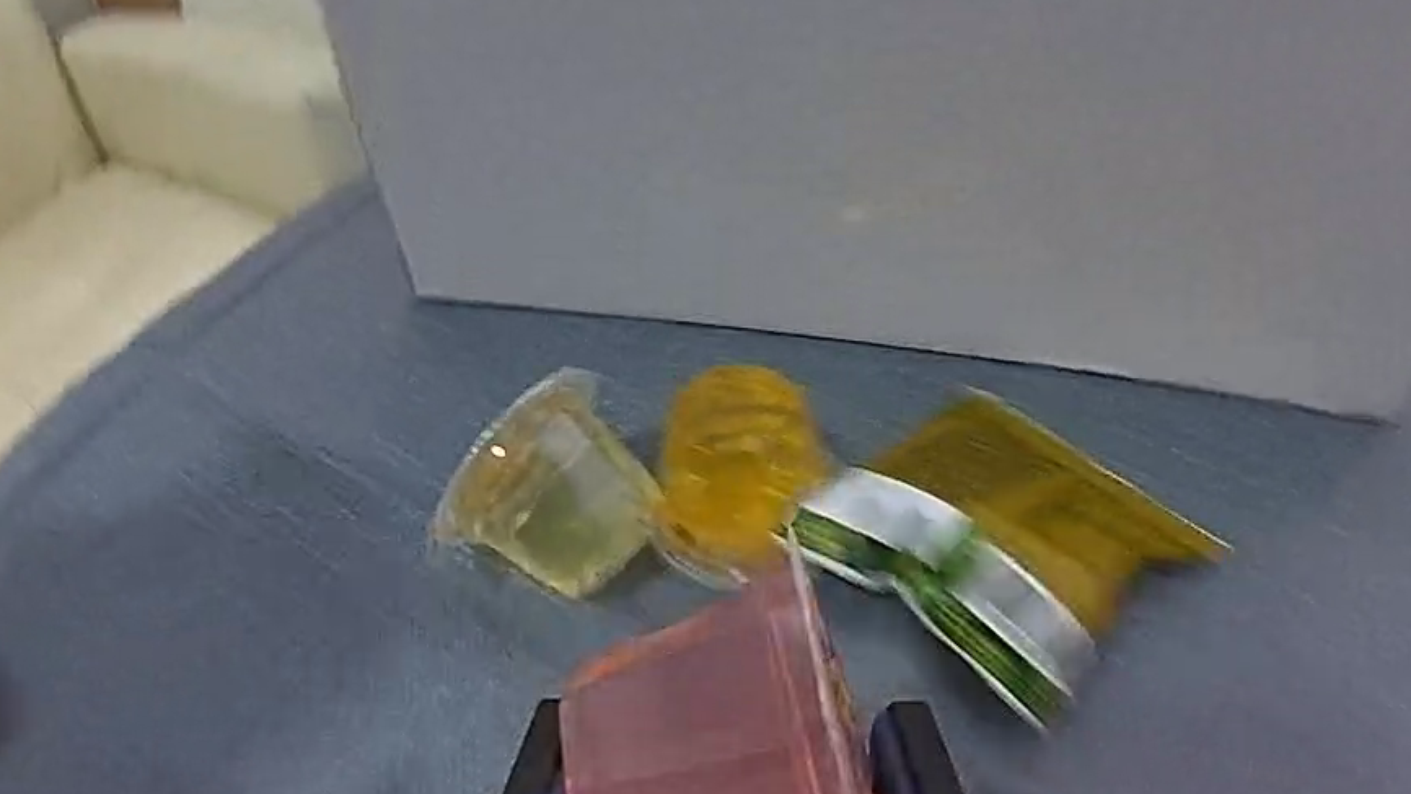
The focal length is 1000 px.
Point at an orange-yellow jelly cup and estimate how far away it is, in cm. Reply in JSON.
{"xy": [737, 455], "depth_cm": 20.6}
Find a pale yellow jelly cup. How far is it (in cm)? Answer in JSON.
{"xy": [554, 491], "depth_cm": 19.9}
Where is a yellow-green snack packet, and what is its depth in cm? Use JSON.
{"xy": [984, 540], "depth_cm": 18.5}
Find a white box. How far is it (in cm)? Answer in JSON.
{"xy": [905, 131], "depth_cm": 21.1}
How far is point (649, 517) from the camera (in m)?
0.203
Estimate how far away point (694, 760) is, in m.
0.108
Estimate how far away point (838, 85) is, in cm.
20.6
